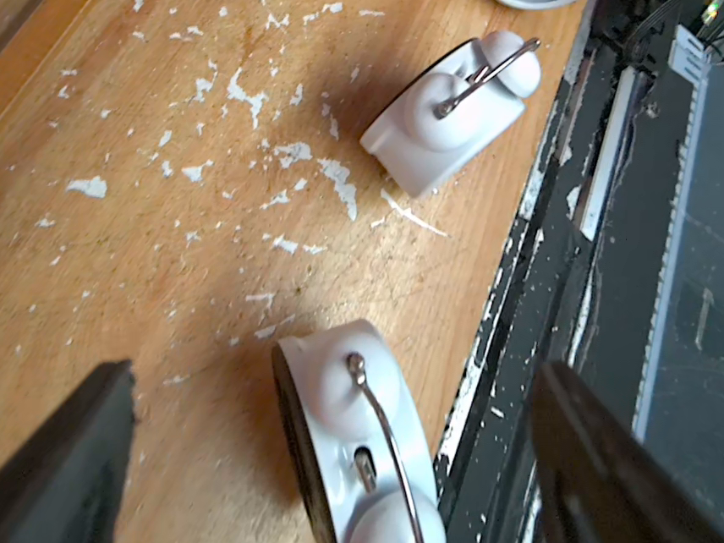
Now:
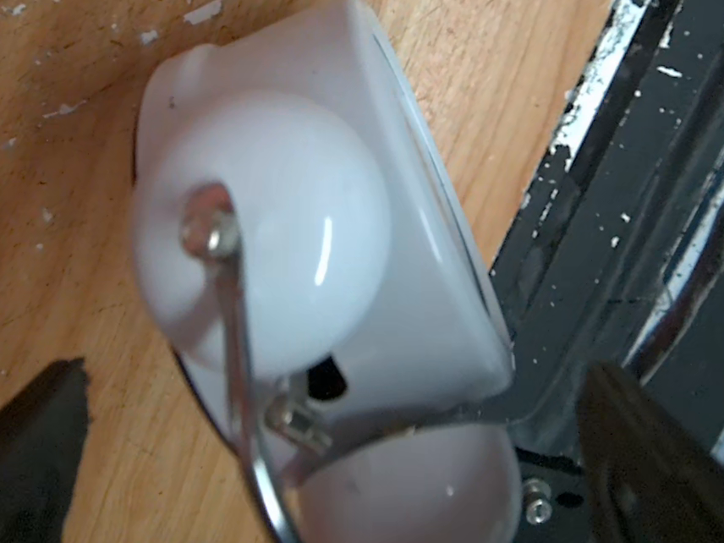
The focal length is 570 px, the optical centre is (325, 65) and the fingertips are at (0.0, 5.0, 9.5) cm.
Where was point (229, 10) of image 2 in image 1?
[278, 332]
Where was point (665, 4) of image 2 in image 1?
[490, 369]
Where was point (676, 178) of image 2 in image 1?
[509, 490]
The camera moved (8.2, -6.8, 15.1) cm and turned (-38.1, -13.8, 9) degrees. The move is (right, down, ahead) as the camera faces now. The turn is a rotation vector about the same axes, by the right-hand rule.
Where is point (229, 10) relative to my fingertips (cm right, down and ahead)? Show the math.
Same point in image 1: (278, 332)
Lens distortion: small
With the camera's turn undone = (278, 332) rotated by (38.1, 13.8, -9) degrees = (430, -73)
Disparity in x = 430 - 229 = 201 px
Pixels from centre = 430 - 325 = 105 px
Depth = (focal length * move right - pixels from centre * move ahead) / disparity = (570 * 8.2 - 105 * 15.1) / 201 = (4674 - 1585.5) / 201 = 3088.5 / 201 = 15.4 cm
Right of the camera = (x - centre x) * depth / focal length = (229 - 325) * 15.4 / 570 = -2.6 cm
Down from the camera = (y - centre y) * depth / focal length = (10 - 65) * 15.4 / 570 = -1.5 cm
From the fingertips = (right, down, depth) - fingertips = (-2.6, -1.5, 15.4) - (0.0, 5.0, 9.5) = (-2.6, -6.5, 5.9) cm
Between the fingers? no
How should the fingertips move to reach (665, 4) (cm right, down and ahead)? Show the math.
Same point in image 1: (490, 369)
Lens distortion: small, but non-square pixels can throw off triangulation
Depth by eye: about 17.4 cm
Right of the camera: about 10.4 cm
Down from the camera: about -1.7 cm
From the fingertips = (right, down, depth) - fingertips = (10.4, -1.7, 17.4) - (0.0, 5.0, 9.5) = (10.4, -6.7, 7.9) cm
Between the fingers? no
